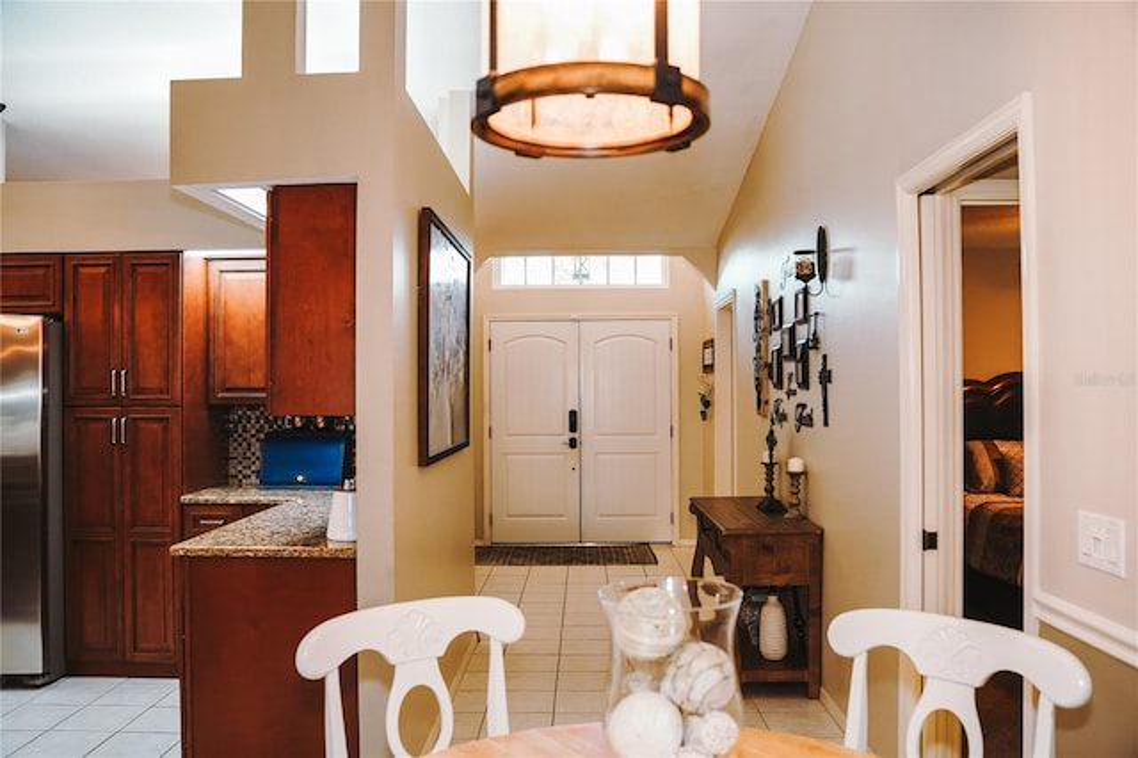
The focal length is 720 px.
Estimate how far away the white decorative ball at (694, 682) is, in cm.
100.9
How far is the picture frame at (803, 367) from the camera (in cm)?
337.7
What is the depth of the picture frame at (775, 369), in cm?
385.7
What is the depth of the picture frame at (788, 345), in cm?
359.3
